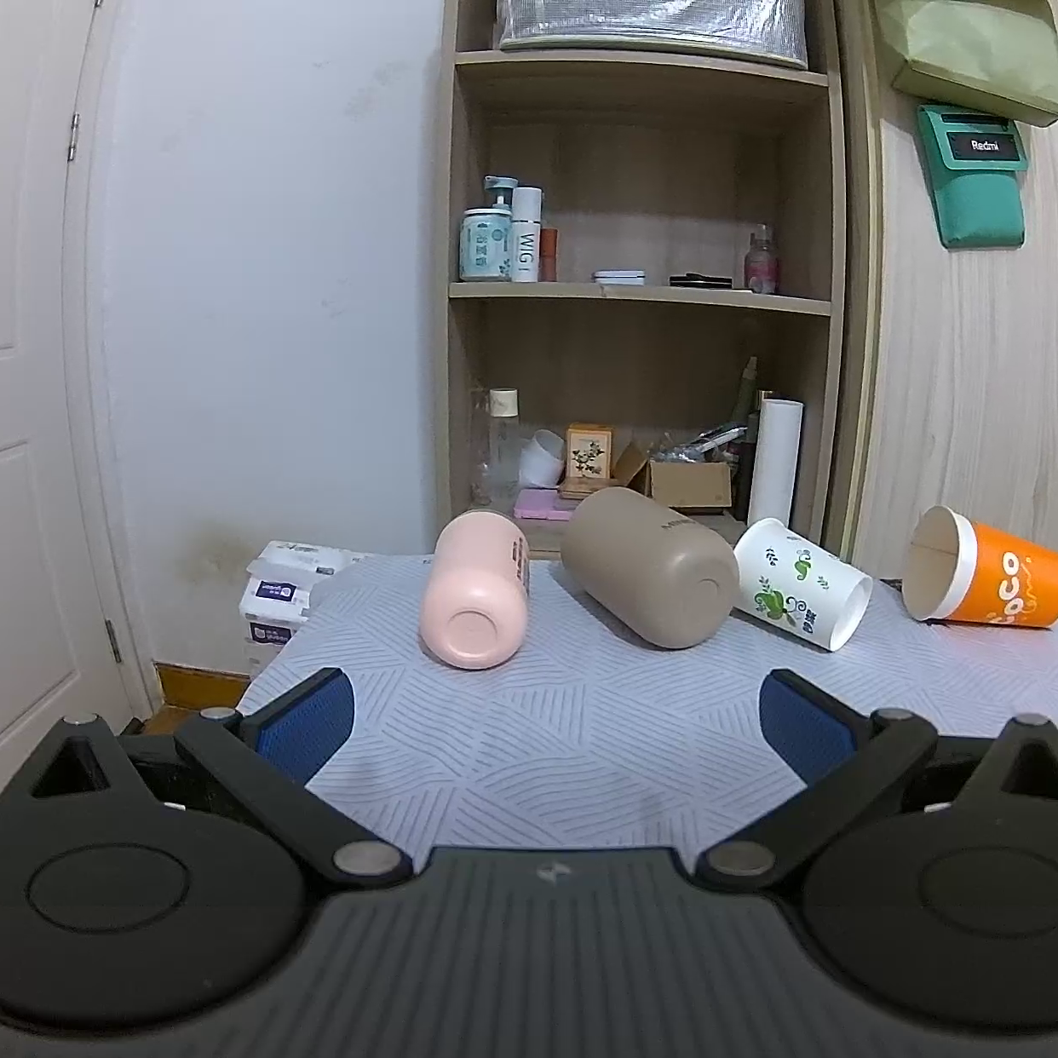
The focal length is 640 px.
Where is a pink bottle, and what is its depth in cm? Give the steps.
Pixel: (473, 617)
Endpoints: (426, 588), (526, 591)
Apparent size = √((526 − 426)² + (591 − 588)²) = 100 px
Physical size ≈ 5.4 cm
Depth = focal length × physical size / apparent size = 640 × 5.4 / 100 = 34.6 cm
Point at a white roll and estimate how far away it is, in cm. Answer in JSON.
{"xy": [780, 416], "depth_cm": 78.0}
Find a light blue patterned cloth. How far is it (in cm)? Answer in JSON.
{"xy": [600, 736], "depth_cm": 29.0}
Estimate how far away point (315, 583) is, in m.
0.933
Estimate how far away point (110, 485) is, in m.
1.140
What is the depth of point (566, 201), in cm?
90.4
